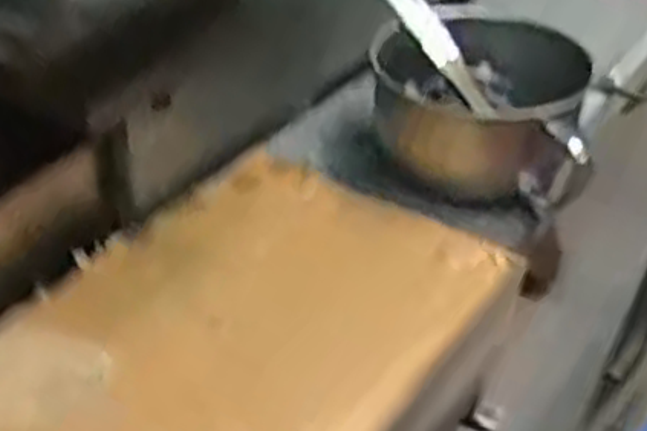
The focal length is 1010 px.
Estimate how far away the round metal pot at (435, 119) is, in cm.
69.5
